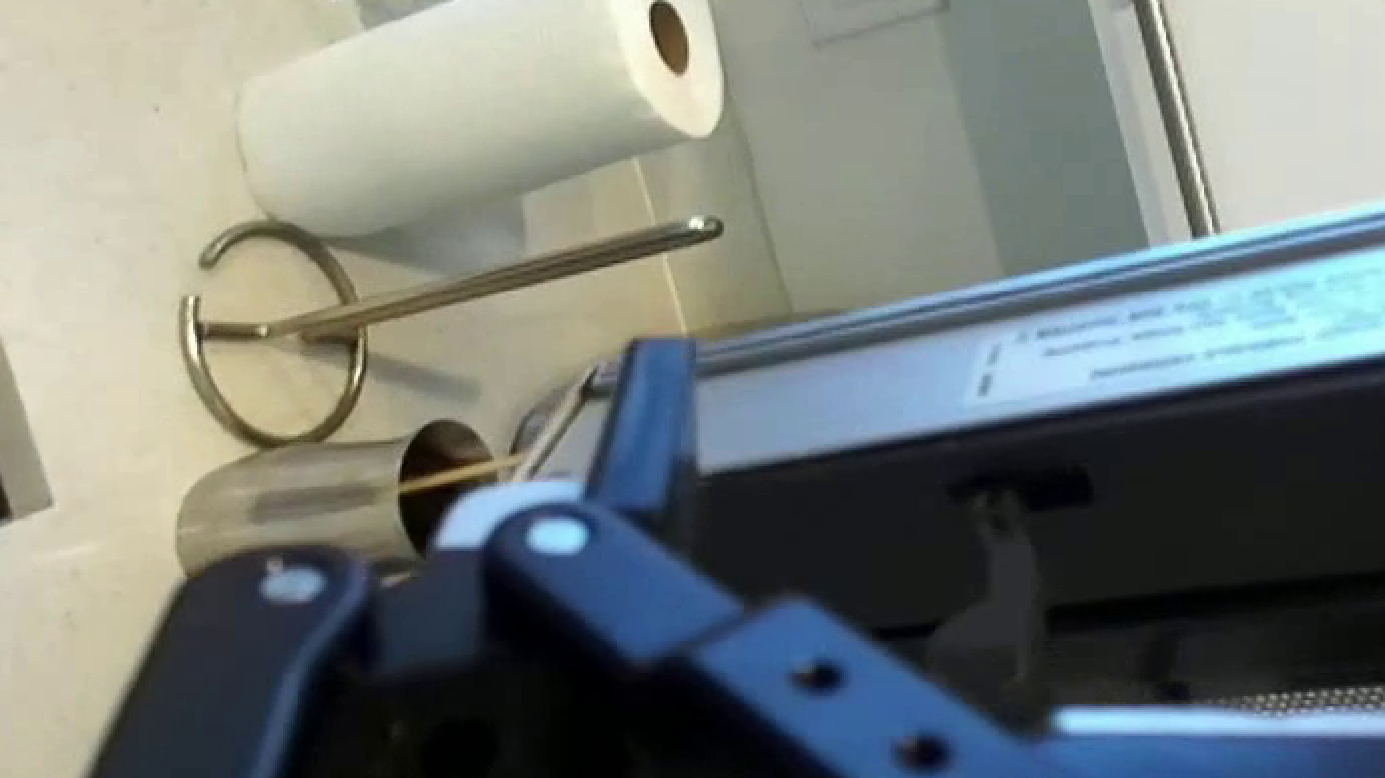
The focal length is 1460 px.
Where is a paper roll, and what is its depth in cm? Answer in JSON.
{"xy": [546, 76], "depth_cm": 80.1}
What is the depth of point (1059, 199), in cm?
119.7
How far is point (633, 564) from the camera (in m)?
0.11
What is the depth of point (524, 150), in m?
0.83
